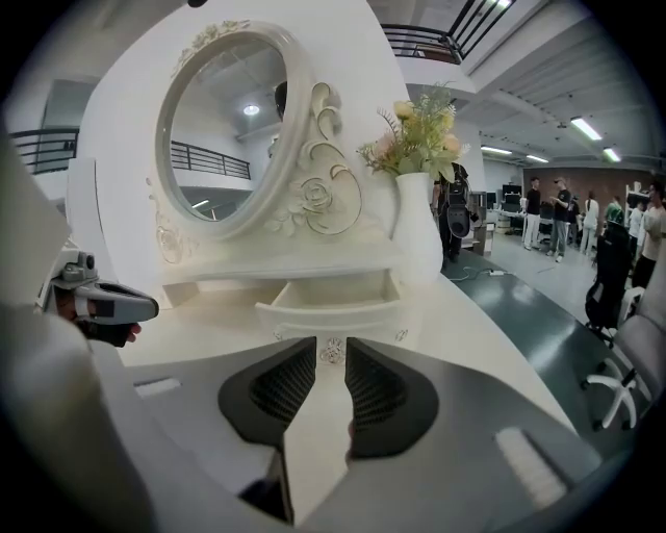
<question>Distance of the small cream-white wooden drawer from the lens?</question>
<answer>244 millimeters from the camera.</answer>
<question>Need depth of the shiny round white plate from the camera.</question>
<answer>I don't see a shiny round white plate.</answer>
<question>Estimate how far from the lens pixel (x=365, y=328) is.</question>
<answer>Estimated at 137 millimeters.</answer>
